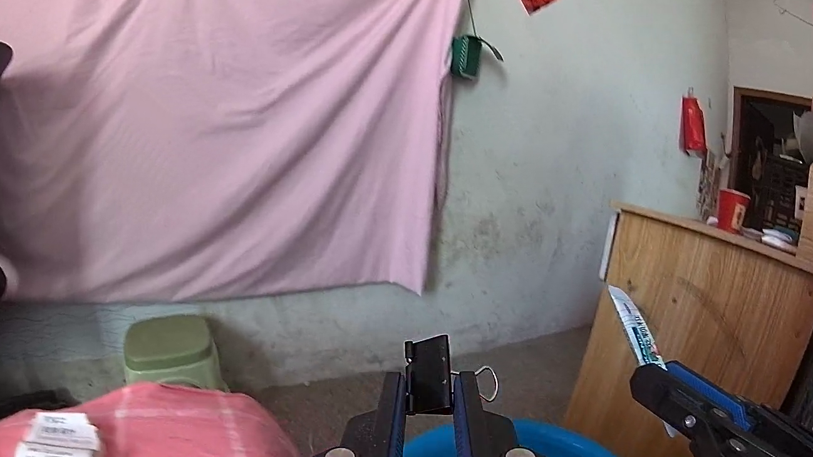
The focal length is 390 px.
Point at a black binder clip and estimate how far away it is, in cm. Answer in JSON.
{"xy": [428, 374], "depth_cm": 12.2}
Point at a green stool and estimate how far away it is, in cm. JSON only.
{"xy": [170, 349], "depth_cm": 70.0}
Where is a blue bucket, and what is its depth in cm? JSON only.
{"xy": [580, 446], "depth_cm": 36.6}
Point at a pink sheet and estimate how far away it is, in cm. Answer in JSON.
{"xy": [191, 114], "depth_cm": 72.0}
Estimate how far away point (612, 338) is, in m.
0.612
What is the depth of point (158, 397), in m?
0.275
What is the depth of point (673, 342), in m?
0.510
